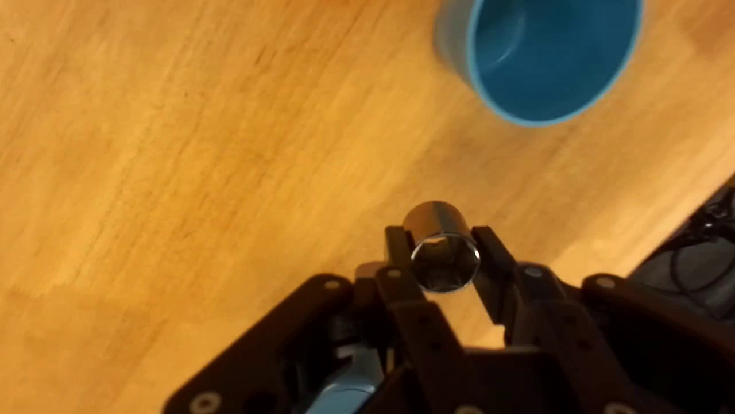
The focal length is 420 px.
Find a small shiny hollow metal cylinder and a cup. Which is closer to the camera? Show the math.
Small shiny hollow metal cylinder: pixel (445, 255), depth: about 16.0 cm
Cup: pixel (537, 52), depth: about 23.2 cm
Depths: 16.0 < 23.2
Closer: small shiny hollow metal cylinder
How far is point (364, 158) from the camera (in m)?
0.27
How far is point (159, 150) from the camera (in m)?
0.25
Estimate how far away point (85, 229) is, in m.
0.27
